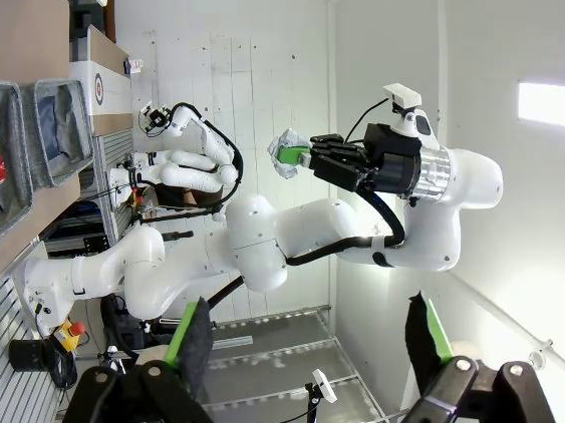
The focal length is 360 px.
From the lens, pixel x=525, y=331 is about 1.65 m away.
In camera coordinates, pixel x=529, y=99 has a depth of 1.48 m.
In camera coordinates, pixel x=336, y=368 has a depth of 3.69 m.
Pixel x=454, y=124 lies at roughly 2.15 m from the camera.
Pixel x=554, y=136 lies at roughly 1.41 m from the camera.
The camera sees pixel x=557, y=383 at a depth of 1.42 m.
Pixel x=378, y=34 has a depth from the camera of 2.79 m.
